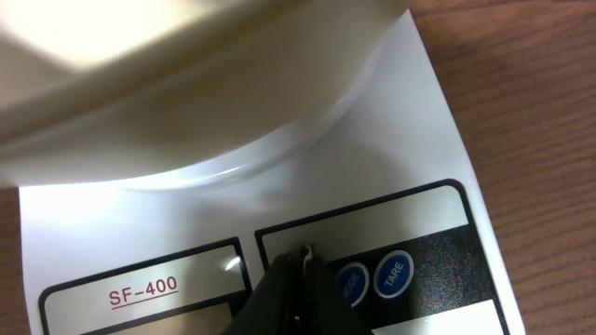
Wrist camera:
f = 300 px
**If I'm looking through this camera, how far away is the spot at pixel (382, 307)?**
roughly 9.3 cm

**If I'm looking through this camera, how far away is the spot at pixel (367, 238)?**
roughly 9.5 cm

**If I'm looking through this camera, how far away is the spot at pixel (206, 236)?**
roughly 9.8 cm

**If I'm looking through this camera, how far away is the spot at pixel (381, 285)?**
roughly 9.4 cm

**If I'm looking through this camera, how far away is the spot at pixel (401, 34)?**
roughly 10.4 cm

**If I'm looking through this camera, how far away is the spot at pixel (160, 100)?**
roughly 9.3 cm

